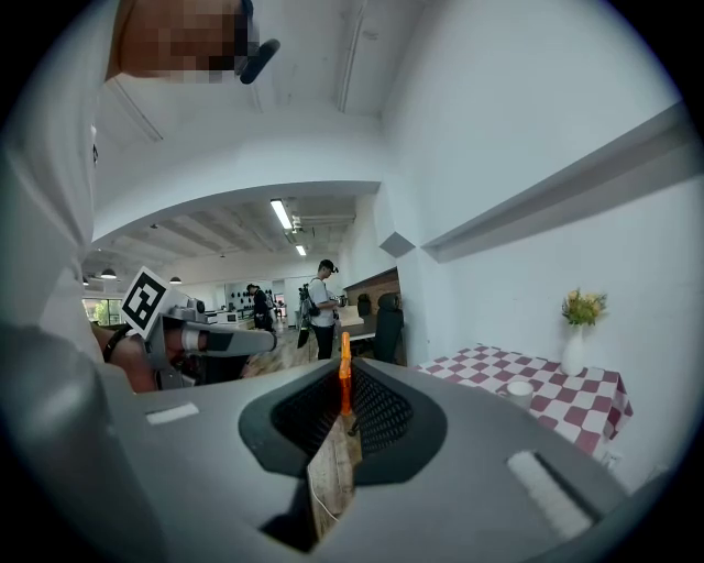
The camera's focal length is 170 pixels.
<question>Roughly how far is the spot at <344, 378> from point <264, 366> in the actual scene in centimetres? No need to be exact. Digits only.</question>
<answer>344</answer>
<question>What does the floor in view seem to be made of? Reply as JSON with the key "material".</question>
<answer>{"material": "wood"}</answer>
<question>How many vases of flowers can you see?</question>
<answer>Just one</answer>
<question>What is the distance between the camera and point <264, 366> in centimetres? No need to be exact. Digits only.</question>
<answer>269</answer>
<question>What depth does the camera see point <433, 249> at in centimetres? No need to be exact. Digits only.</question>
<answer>125</answer>
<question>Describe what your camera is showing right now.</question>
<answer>A gripper with dark textured jaws and a thin orange object between them is in a white-walled room, with a flower vase on a checkered tablecloth to the right and people standing in the background.</answer>
